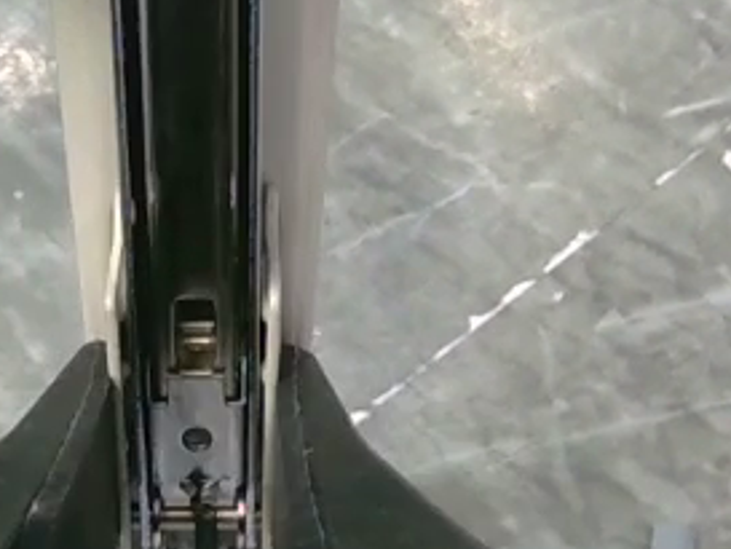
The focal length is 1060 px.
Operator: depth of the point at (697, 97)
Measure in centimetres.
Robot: About 31.0 centimeters.
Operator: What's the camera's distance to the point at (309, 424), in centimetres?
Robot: Its depth is about 11.2 centimeters.
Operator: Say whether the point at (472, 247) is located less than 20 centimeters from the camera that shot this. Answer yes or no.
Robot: No.
